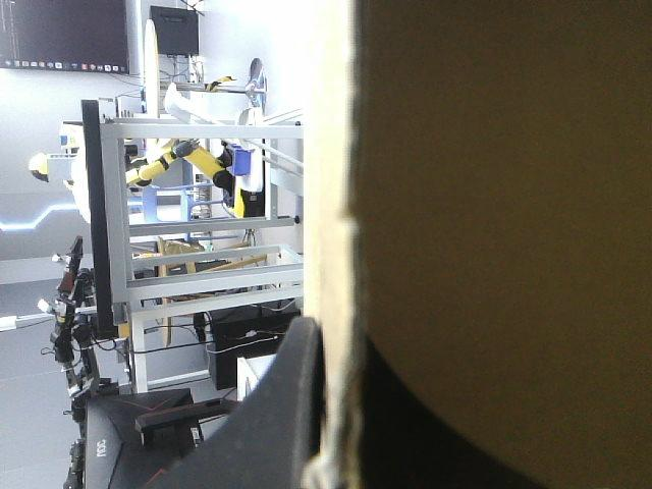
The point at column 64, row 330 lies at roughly 5.5 feet from the camera.
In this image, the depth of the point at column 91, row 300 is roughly 5.8 feet.
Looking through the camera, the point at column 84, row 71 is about 14.8 feet away.
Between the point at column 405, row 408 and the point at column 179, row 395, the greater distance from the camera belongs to the point at column 179, row 395.
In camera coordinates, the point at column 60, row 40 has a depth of 14.5 feet.
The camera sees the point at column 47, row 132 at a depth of 14.5 feet.
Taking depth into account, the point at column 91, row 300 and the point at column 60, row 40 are 11.5 feet apart.
